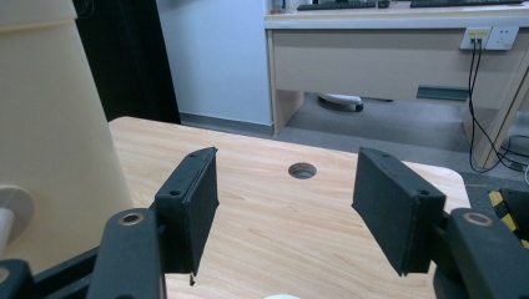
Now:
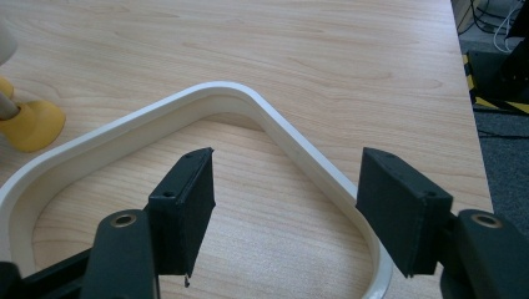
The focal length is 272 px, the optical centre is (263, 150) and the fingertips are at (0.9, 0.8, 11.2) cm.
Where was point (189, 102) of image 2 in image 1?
out of view
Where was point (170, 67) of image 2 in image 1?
[239, 255]
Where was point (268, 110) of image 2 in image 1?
out of view
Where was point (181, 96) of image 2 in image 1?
out of view
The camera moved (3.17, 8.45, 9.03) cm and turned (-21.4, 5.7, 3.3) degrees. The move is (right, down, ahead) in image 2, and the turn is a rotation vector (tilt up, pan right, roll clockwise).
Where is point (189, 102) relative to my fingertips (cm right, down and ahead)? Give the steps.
Match in image 1: out of view, so can't triangulate
Depth ≈ 19.9 cm
Right of the camera = (x − centre x) × depth / focal length = (189 − 263) × 19.9 / 272 = -5.4 cm
Down from the camera = (y − centre y) × depth / focal length = (102 − 150) × 19.9 / 272 = -3.5 cm
From the fingertips = (right, down, depth) − fingertips = (-5.4, -3.5, 19.9) − (0.9, 0.8, 11.2) = (-6.3, -4.3, 8.7) cm
Is that point where the fingertips would close? no
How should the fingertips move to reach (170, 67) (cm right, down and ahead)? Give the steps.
Match in image 1: (239, 255)
Lens distortion: small
With the camera's turn undone = (239, 255) rotated by (21.4, -5.7, -3.3) degrees = (217, 151)
Parallax in y = 151 − 67 = 84 px
Pixels from centre = 151 − 150 = 1 px
Depth = (focal length × move down − pixels from centre × move ahead) / parallax = (272 × 8.45 − 1 × 9.03) / 84 = (2298.4 − 9.03) / 84 = 2289.37 / 84 = 27.3 cm
Right of the camera = (x − centre x) × depth / focal length = (170 − 263) × 27.3 / 272 = -9.3 cm
Down from the camera = (y − centre y) × depth / focal length = (67 − 150) × 27.3 / 272 = -8.3 cm
From the fingertips = (right, down, depth) − fingertips = (-9.3, -8.3, 27.3) − (0.9, 0.8, 11.2) = (-10.2, -9.1, 16.1) cm
Is that point where the fingertips would close? no
